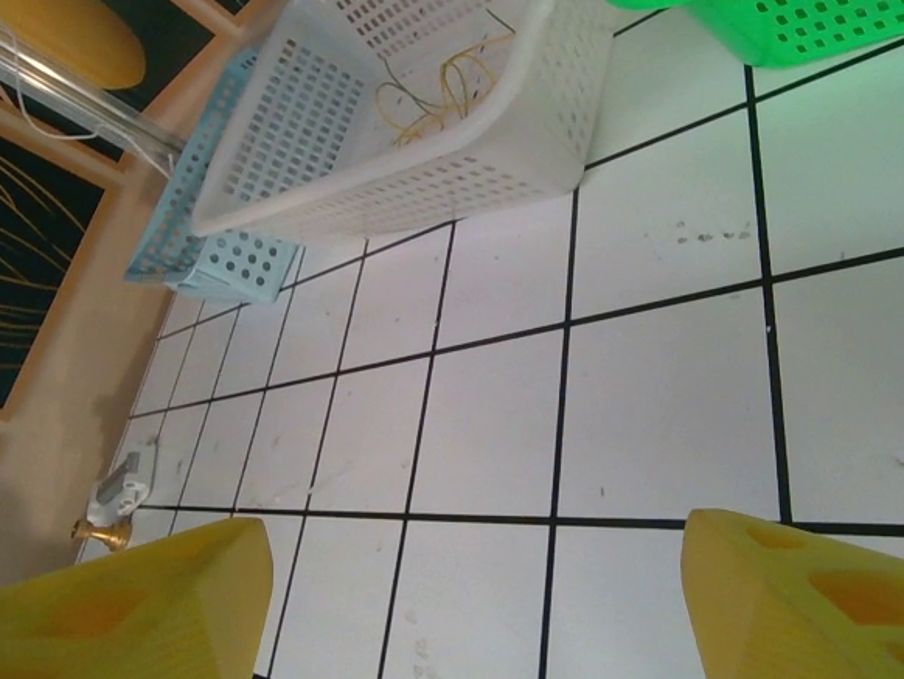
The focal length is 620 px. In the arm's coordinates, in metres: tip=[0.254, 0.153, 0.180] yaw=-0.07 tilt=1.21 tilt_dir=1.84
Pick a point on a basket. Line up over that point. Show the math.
Basket: at (429, 182)
Spot straight below the gripper: (820, 650)
Error right in the image ≈ -0.106 m
Error up in the image ≈ 0.235 m
Image right, in the arm's axes = (cos(yaw), sin(yaw)) = (cos(-0.07), sin(-0.07)) = (0.998, -0.070)
Image up, in the arm's axes = (-sin(yaw), cos(yaw)) = (0.070, 0.998)
Move = error right × image right + error up × image up = -0.106 × (0.998, -0.070) + 0.235 × (0.070, 0.998) = (-0.089, 0.242) m
New position = tip + move = (0.254, 0.153) + (-0.089, 0.242) = (0.165, 0.395) m
Length of the move = √((-0.089)² + 0.242²) = 0.258 m
Already lined up (within 0.02 m)? 0.258 ≥ 0.02, so no
